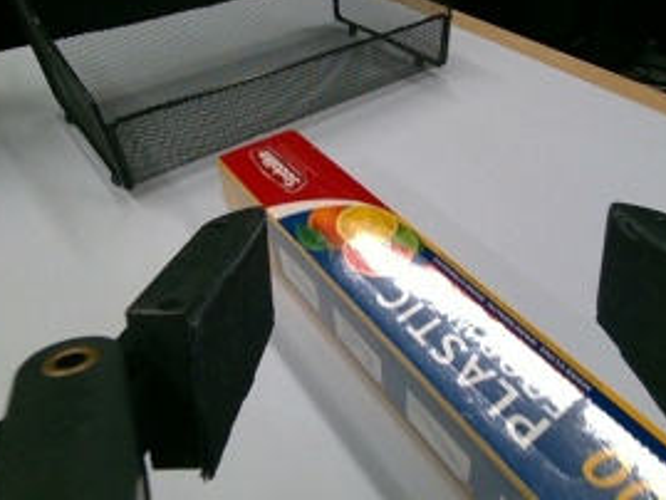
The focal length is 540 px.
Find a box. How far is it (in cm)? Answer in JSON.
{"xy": [536, 434], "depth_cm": 17.8}
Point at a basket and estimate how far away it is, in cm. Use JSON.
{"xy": [219, 18], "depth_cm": 62.2}
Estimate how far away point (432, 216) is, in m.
0.353
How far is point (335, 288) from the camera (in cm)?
23.5
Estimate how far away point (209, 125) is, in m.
0.375
